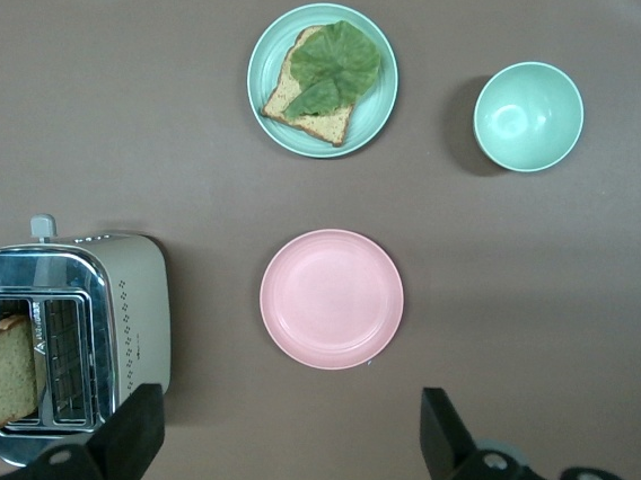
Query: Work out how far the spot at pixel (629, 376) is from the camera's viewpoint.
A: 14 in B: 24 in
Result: B
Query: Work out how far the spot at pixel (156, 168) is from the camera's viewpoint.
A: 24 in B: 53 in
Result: A
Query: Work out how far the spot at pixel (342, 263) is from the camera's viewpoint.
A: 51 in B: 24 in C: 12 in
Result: B
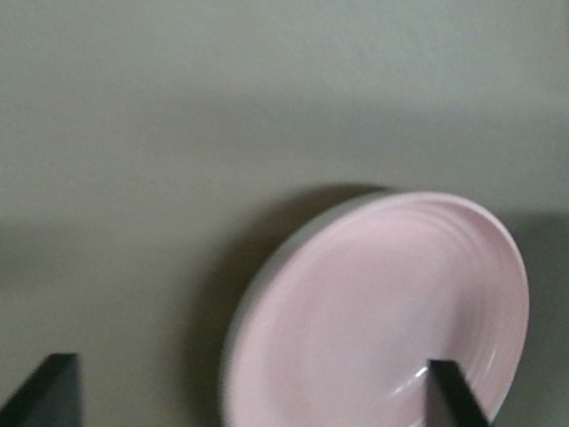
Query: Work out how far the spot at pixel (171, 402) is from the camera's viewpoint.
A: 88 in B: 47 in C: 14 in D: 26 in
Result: C
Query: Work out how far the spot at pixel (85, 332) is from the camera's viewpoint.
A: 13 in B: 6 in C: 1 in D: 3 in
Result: A
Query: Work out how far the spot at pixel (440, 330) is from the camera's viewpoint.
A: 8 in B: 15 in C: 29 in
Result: B
